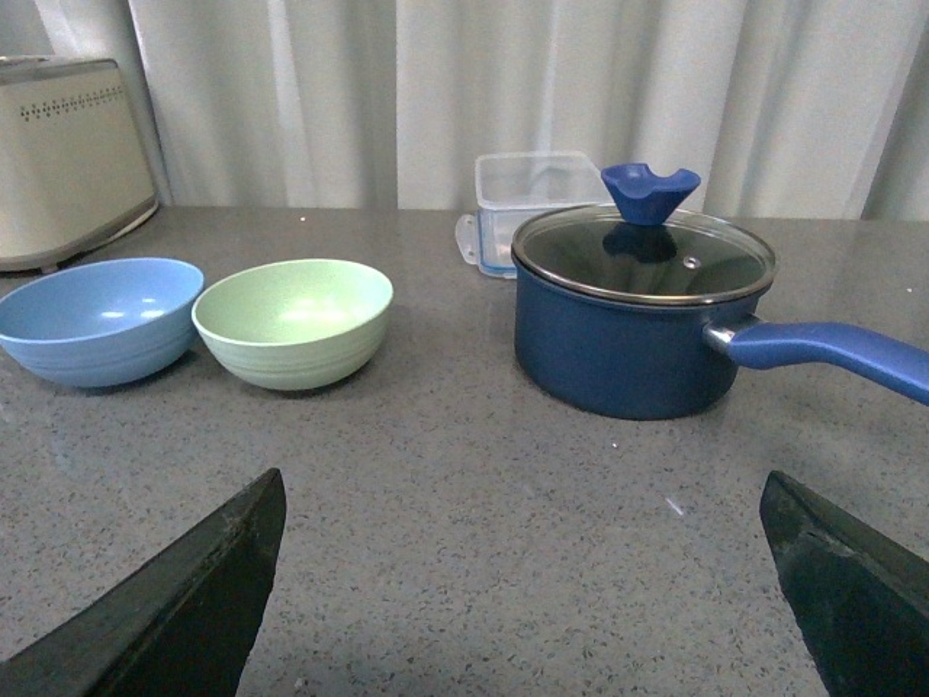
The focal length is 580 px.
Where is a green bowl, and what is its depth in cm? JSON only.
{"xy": [288, 325], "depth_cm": 44.6}
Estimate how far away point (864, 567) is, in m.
0.077
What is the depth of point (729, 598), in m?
0.252
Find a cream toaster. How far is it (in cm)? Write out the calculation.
Location: (76, 174)
Opposite edges: (79, 60), (79, 251)
Apparent size = 251 − 60 = 191 px
Actual size ≈ 19.7 cm
Distance = focal length × actual size ÷ apparent size = 580 × 19.7 ÷ 191 = 59.8 cm
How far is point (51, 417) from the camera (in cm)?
37.0
